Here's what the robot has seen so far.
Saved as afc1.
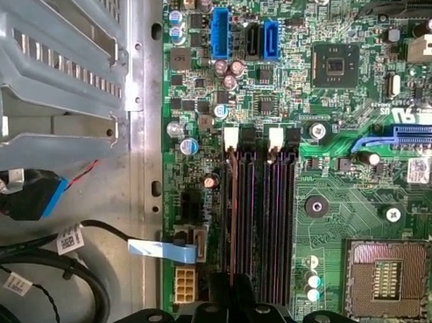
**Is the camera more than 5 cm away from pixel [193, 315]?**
yes

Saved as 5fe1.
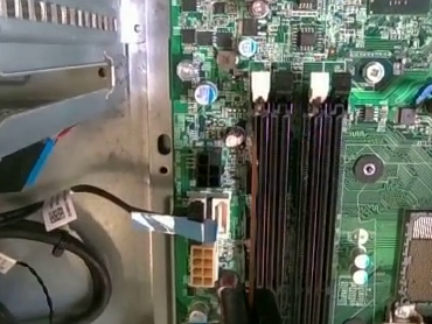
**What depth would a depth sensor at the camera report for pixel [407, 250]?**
19.5 cm

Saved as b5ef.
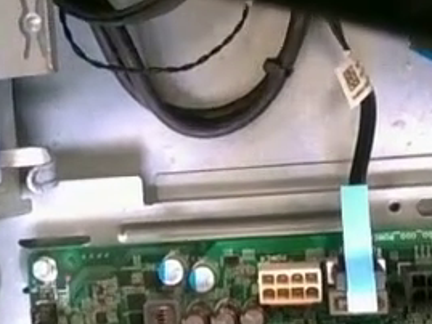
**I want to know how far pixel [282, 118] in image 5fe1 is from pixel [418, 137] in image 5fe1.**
5.8 cm

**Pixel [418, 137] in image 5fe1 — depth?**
18.6 cm

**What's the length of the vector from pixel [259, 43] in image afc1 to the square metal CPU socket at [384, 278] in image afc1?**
13.9 cm

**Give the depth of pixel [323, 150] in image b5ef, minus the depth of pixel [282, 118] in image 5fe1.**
3.3 cm

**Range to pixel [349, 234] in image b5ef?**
18.1 cm

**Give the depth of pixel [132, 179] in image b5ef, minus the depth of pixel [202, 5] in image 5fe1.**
3.0 cm

